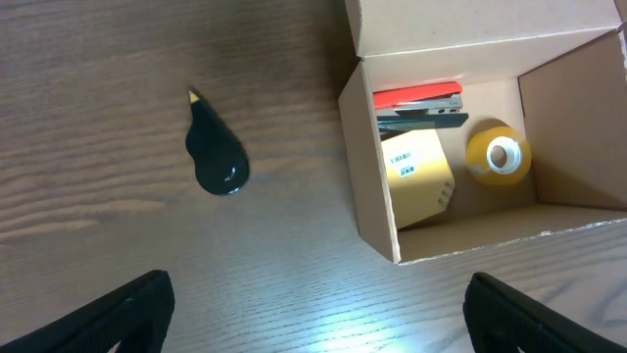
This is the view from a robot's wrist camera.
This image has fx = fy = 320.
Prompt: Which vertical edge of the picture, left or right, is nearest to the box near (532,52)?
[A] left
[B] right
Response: B

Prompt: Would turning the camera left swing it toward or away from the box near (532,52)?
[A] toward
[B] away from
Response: B

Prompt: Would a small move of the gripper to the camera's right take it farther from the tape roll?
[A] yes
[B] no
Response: B

